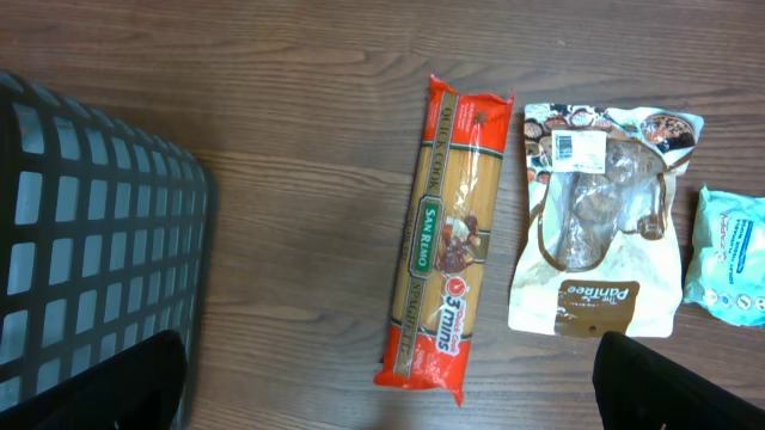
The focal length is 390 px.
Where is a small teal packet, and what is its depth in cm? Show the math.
Pixel: (726, 269)
Edge pixels: (723, 321), (731, 193)
Size in the image = sqrt((731 - 723)^2 + (321 - 193)^2) = 128 px
True size ≈ 12.0 cm
Depth = focal length * true size / size in the image = 390 * 12.0 / 128 = 36.6 cm
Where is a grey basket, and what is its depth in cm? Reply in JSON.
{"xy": [108, 190], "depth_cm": 24.6}
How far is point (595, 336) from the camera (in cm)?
38.6
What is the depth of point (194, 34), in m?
0.43
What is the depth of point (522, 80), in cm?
39.6
